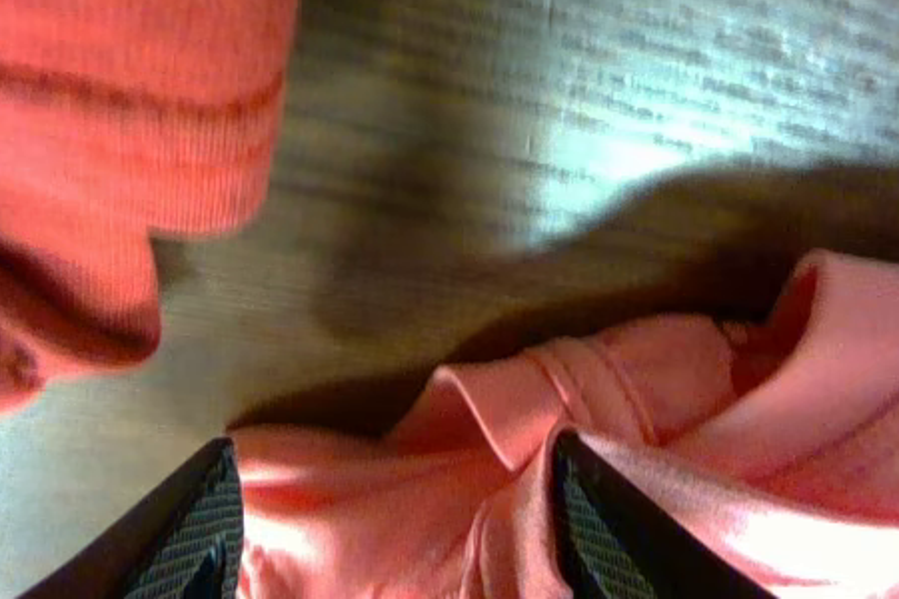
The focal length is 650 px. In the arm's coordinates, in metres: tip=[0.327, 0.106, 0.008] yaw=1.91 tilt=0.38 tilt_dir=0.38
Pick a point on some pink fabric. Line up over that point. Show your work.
Pink fabric: pixel (822, 470)
Spot straight below the gripper: (392, 354)
Error right in the image ≈ 0.062 m
Error up in the image ≈ 0.002 m
Image right, in the arm's axes = (cos(yaw), sin(yaw)) = (cos(1.91), sin(1.91)) = (-0.333, 0.943)
Image up, in the arm's axes = (-sin(yaw), cos(yaw)) = (-0.943, -0.333)
Move = error right · image right + error up · image up = 0.062 · (-0.333, 0.943) + 0.002 · (-0.943, -0.333) = (-0.023, 0.058) m
New position = tip + move = (0.327, 0.106) + (-0.023, 0.058) = (0.304, 0.164) m
Distance to move = √((-0.023)² + 0.058²) = 0.062 m
Lined up already (within 0.02 m)? 0.062 ≥ 0.02, so no
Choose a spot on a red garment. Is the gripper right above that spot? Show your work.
Red garment: pixel (26, 28)
Spot straight below the gripper: (392, 354)
Error right in the image ≈ -0.025 m
Error up in the image ≈ 0.070 m
Image right, in the arm's axes = (cos(yaw), sin(yaw)) = (cos(1.91), sin(1.91)) = (-0.333, 0.943)
Image up, in the arm's axes = (-sin(yaw), cos(yaw)) = (-0.943, -0.333)
Move = error right · image right + error up · image up = -0.025 · (-0.333, 0.943) + 0.070 · (-0.943, -0.333) = (-0.058, -0.047) m
New position = tip + move = (0.327, 0.106) + (-0.058, -0.047) = (0.269, 0.059) m
Distance to move = √((-0.058)² + (-0.047)²) = 0.075 m
Lined up (within 0.02 m)? 0.075 ≥ 0.02, so no
